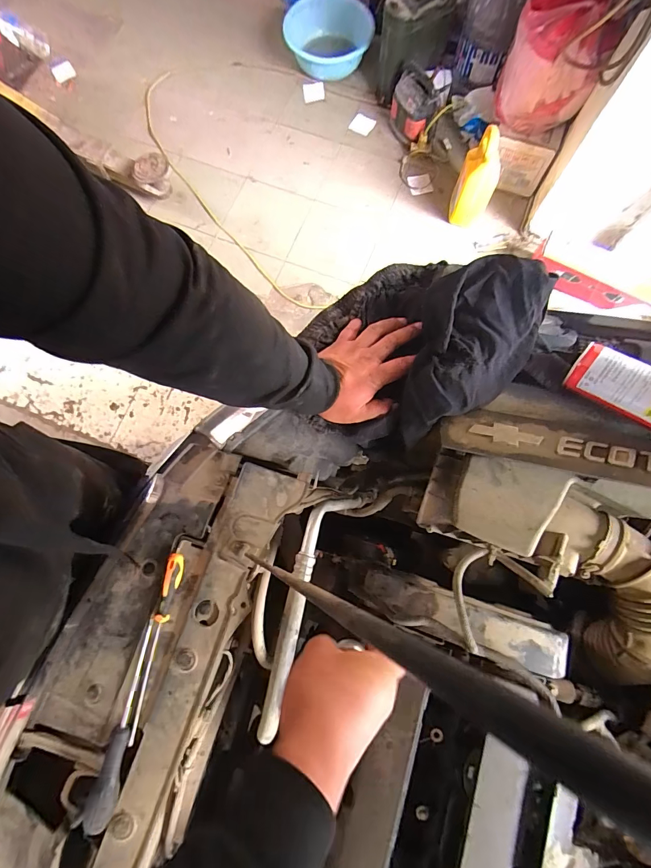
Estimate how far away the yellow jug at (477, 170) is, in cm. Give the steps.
Edges: (496, 125), (460, 227)
Real size parallel to the image plane ≈ 40.2 cm
Size in pixels = √((496 - 460)² + (227 - 125)²) = 108 px
Focal length ≈ 380 px
Distance from the camera = focal length × real size / size in pixels = 380 × 40.2 / 108 = 141.4 cm
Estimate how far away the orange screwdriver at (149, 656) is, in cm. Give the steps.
Edges: (181, 555), (128, 747)
Real size parallel to the image plane ≈ 25.3 cm
Size in pixels = √((181 - 128)² + (747 - 555)²) = 199 px
Distance from the camera = focal length × real size / size in pixels = 380 × 25.3 / 199 = 48.3 cm
